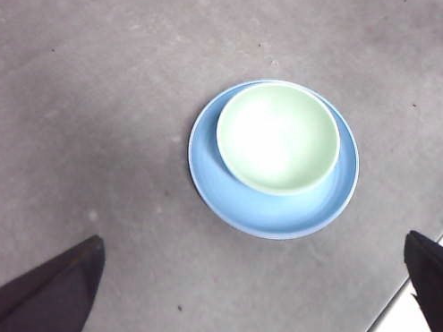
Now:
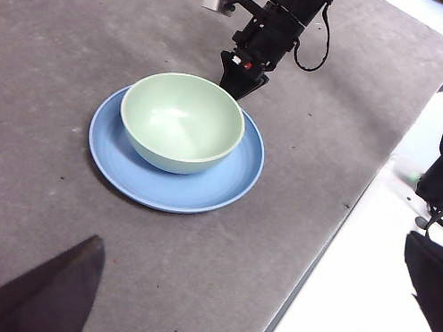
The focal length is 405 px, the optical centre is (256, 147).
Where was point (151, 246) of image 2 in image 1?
[247, 267]
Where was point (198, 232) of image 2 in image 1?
[289, 252]
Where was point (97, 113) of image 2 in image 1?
[195, 128]
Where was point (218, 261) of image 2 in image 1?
[308, 284]
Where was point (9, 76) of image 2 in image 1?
[112, 78]
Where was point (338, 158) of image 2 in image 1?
[441, 163]
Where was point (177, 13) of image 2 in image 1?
out of view
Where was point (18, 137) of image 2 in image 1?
[126, 150]
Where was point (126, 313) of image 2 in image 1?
out of view
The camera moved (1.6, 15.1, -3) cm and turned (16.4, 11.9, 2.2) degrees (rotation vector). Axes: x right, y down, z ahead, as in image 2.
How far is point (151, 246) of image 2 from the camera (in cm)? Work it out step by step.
In image 1: (247, 267)
Lens distortion: small
Corrected for the turn = (247, 267) rotated by (-16.4, -11.9, -2.2) degrees = (161, 417)
Shift in y = 417 - 246 = 171 px
Pixels from centre = 417 - 147 = 270 px
Depth = (focal length * move down - pixels from centre * move ahead) / shift = (405 * 15.1 - 270 * (-3)) / 171 = (6115.5 - (-810)) / 171 = 6925.5 / 171 = 40.5 cm
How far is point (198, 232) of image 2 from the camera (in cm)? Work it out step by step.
In image 1: (289, 252)
Lens distortion: small
Corrected for the turn = (289, 252) rotated by (-16.4, -11.9, -2.2) degrees = (210, 391)
Shift in y = 391 - 232 = 159 px
Pixels from centre = 391 - 147 = 244 px
Depth = (focal length * move down - pixels from centre * move ahead) / shift = (405 * 15.1 - 244 * (-3)) / 159 = (6115.5 - (-732)) / 159 = 6847.5 / 159 = 43.1 cm
